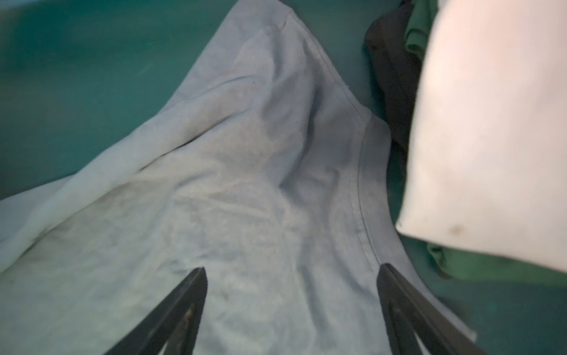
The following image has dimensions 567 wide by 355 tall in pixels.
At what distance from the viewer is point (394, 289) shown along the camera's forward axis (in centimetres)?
8.1

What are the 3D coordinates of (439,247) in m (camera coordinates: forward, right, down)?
(0.147, 0.114, 0.055)

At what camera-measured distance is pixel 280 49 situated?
0.21m

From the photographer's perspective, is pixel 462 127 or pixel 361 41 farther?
pixel 361 41

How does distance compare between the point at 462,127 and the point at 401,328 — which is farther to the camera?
the point at 462,127

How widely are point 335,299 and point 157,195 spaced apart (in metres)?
0.20

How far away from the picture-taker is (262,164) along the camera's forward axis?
0.654 ft

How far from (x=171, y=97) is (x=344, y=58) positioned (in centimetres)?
19.6

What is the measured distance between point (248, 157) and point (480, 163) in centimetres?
17.0

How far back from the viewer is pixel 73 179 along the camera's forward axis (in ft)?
0.78

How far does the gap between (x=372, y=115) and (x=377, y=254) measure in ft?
0.39

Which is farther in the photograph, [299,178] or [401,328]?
[299,178]

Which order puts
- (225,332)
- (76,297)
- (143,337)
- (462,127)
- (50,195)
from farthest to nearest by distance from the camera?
(50,195) > (76,297) > (225,332) > (462,127) > (143,337)

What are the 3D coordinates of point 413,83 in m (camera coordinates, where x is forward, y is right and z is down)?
(0.149, 0.097, -0.059)

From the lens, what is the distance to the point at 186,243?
7.95 inches

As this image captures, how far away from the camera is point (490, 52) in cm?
9.5

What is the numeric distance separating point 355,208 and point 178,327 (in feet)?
0.49

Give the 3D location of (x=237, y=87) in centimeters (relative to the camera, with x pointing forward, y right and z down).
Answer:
(21.6, -5.1, -8.2)

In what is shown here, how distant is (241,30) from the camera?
22.6 centimetres

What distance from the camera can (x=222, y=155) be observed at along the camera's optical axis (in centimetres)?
20.7

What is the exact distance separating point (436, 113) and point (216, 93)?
198 millimetres

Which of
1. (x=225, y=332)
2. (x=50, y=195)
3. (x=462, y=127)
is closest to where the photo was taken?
(x=462, y=127)

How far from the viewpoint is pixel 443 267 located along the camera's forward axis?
0.14 metres
